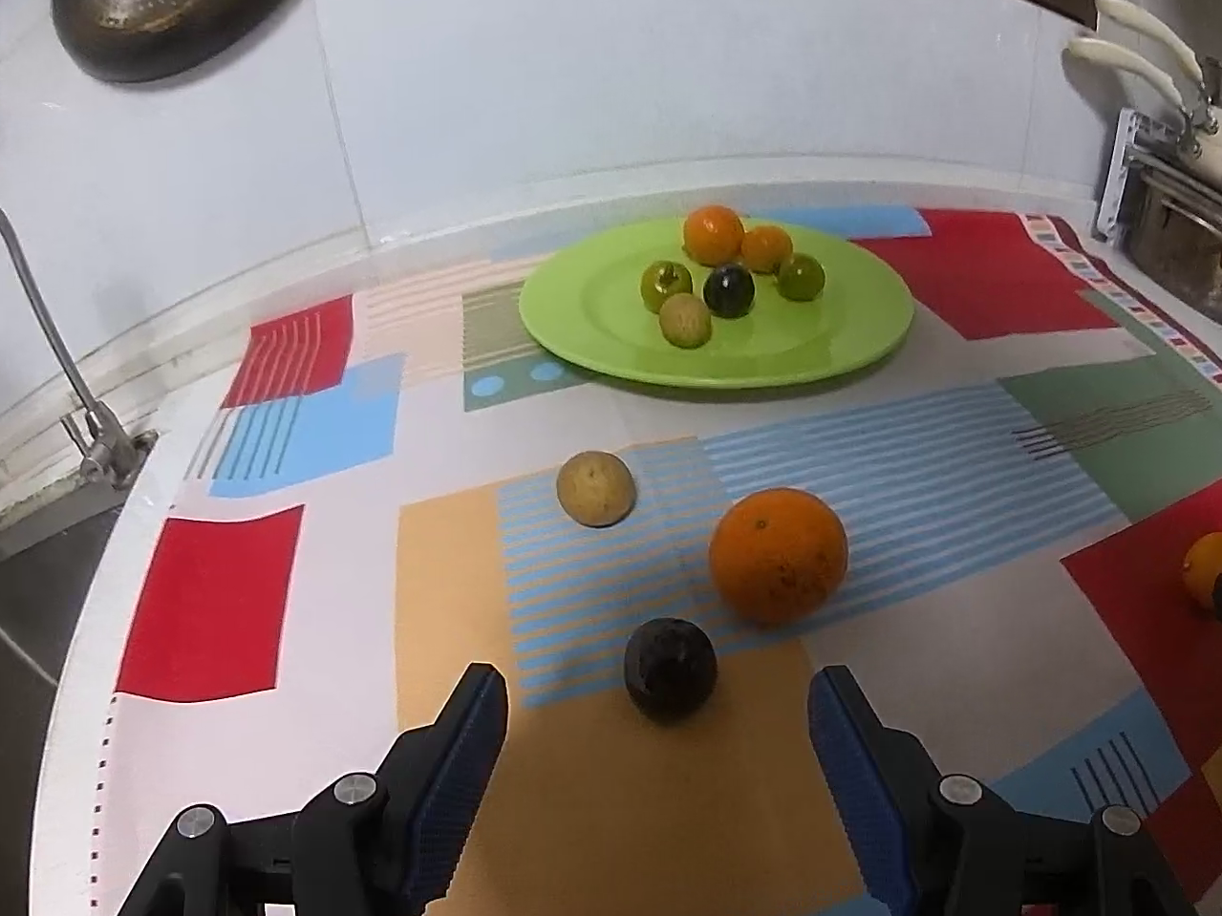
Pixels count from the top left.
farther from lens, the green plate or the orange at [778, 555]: green plate
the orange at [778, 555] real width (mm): 41
